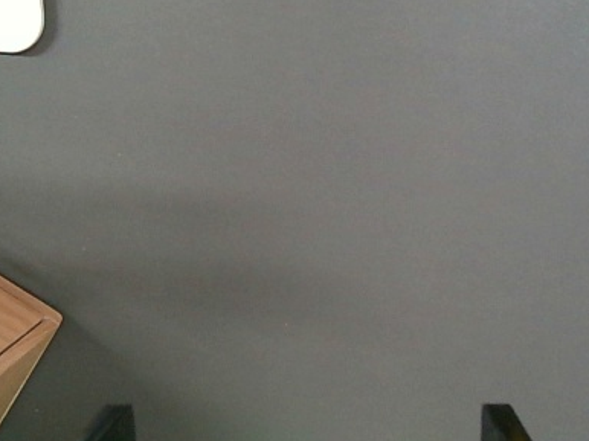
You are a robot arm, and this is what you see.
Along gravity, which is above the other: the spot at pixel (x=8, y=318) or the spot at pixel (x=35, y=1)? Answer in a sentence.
Of the spot at pixel (x=8, y=318) and the spot at pixel (x=35, y=1), the spot at pixel (x=8, y=318) is higher.

